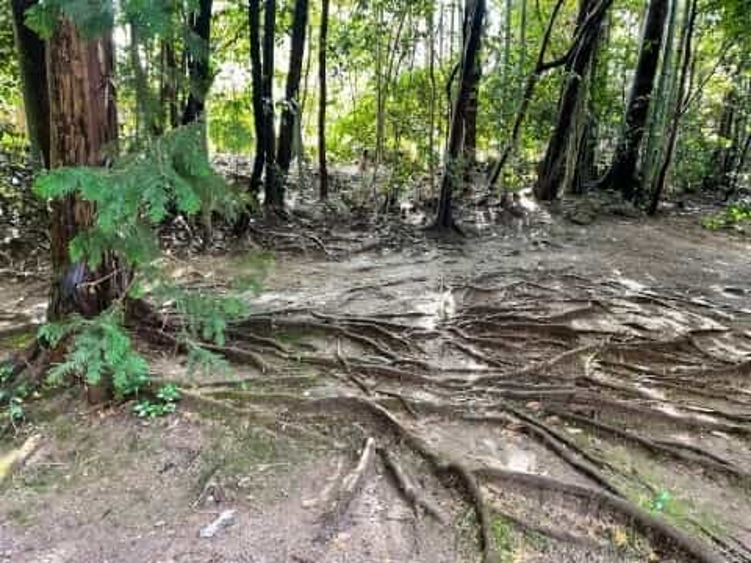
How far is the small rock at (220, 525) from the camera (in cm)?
266.6
